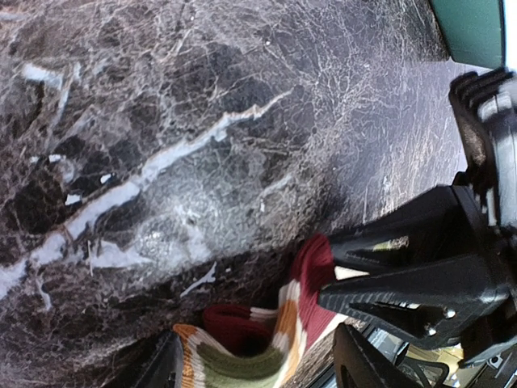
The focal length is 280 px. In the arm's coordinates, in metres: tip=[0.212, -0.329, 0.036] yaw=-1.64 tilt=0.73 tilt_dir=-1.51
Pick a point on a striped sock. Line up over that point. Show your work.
Striped sock: at (248, 347)
Where the gripper would land: (231, 318)
Gap right in the image ≈ 0.001 m
Gap up in the image ≈ -0.012 m
Image right, in the arm's axes = (cos(yaw), sin(yaw)) = (cos(-1.64), sin(-1.64)) = (-0.069, -0.998)
Image up, in the arm's axes = (-sin(yaw), cos(yaw)) = (0.998, -0.069)
Move = gap right × image right + gap up × image up = 0.001 × (-0.069, -0.998) + (-0.012) × (0.998, -0.069) = (-0.012, 0.000) m
Goal = tip + move = (0.212, -0.329) + (-0.012, 0.000) = (0.200, -0.329) m
Length of the move = √((-0.012)² + 0.000²) = 0.012 m
Lined up to begin with (within 0.02 m)? 0.012 < 0.02, so yes
